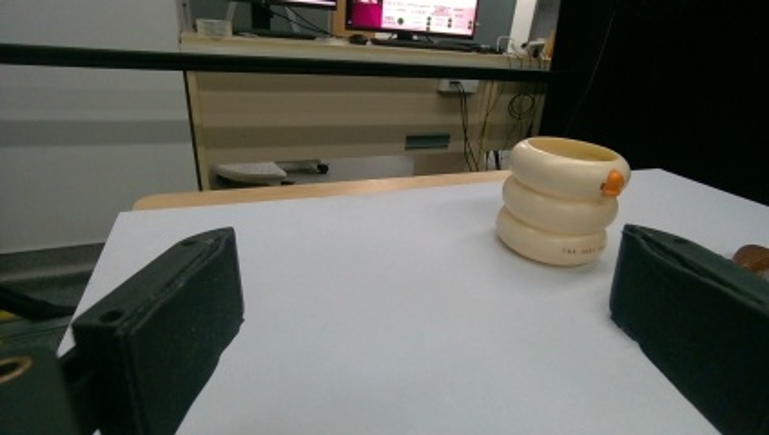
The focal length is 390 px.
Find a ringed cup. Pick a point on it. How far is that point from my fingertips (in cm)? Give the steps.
Where the fingertips would meet: pixel (421, 240), depth: about 11.2 cm
Ringed cup: pixel (561, 200), depth: about 33.3 cm
Ahead = object depth - fingertip depth = 33.3 - 11.2 = 22.1 cm
Right of the fingertips: about 14.0 cm
Down from the fingertips: about -2.1 cm
Straight-line distance = sqrt(ahead^2 + right^2 + down^2) = sqrt(22.1^2 + 14.0^2 + (-2.1)^2) = 26.2 cm
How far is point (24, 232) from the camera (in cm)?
123.7
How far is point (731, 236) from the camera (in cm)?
44.8
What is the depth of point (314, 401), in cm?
20.6
